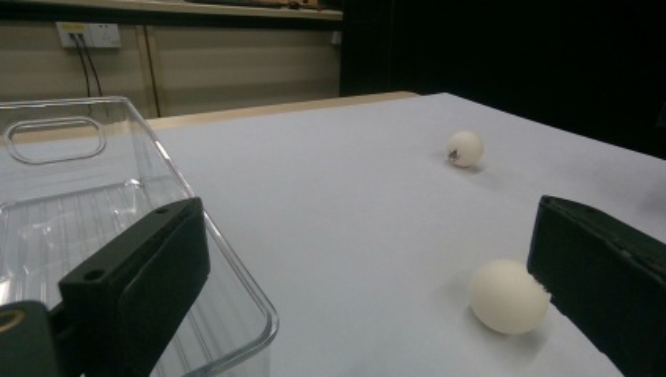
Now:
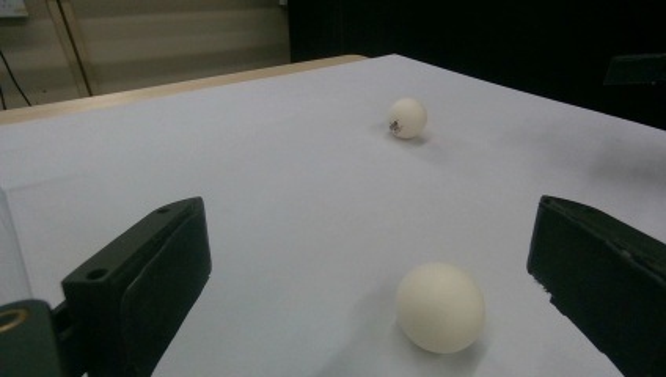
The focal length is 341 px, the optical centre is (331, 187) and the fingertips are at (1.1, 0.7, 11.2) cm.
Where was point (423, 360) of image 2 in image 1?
[492, 339]
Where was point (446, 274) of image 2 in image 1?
[512, 268]
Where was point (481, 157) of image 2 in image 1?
[535, 187]
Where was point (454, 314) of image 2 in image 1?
[520, 301]
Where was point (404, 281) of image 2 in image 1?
[475, 274]
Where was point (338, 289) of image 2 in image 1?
[414, 280]
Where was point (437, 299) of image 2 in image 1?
[507, 286]
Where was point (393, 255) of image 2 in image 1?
[459, 259]
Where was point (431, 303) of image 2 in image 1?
[502, 289]
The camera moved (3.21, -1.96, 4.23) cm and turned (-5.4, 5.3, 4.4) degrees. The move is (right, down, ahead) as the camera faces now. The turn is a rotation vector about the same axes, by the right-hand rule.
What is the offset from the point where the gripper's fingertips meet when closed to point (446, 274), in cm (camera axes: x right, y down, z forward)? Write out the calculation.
Match in image 1: (512, 268)
Lens distortion: small
Corrected for the turn = (512, 268) rotated by (5.4, -5.3, -4.4) degrees = (475, 220)
Shift in y = 220 - 274 = -54 px
Pixels from centre = 220 - 187 = 33 px
Depth = (focal length · move down - pixels from centre · move ahead) / shift = (341 · (-1.96) - 33 · 4.23) / (-54) = (-668.36 - 139.59) / (-54) = -807.95 / (-54) = 15.0 cm
Right of the camera = (x - centre x) · depth / focal length = (446 - 331) · 15.0 / 341 = 5.1 cm
Down from the camera = (y - centre y) · depth / focal length = (274 - 187) · 15.0 / 341 = 3.8 cm
From the fingertips = (right, down, depth) - fingertips = (5.1, 3.8, 15.0) - (1.1, 0.7, 11.2) = (4.0, 3.1, 3.8) cm
If I closed now, would that point be between the fingertips? no
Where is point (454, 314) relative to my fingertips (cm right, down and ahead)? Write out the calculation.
Match in image 1: (520, 301)
Lens distortion: small
Corrected for the turn = (520, 301) rotated by (5.4, -5.3, -4.4) degrees = (483, 250)
Shift in y = 250 - 314 = -64 px
Pixels from centre = 250 - 187 = 63 px
Depth = (focal length · move down - pixels from centre · move ahead) / shift = (341 · (-1.96) - 63 · 4.23) / (-64) = (-668.36 - 266.49) / (-64) = -934.85 / (-64) = 14.6 cm
Right of the camera = (x - centre x) · depth / focal length = (454 - 331) · 14.6 / 341 = 5.3 cm
Down from the camera = (y - centre y) · depth / focal length = (314 - 187) · 14.6 / 341 = 5.4 cm
From the fingertips = (right, down, depth) - fingertips = (5.3, 5.4, 14.6) - (1.1, 0.7, 11.2) = (4.2, 4.7, 3.4) cm
If I closed now, would that point be between the fingertips? no
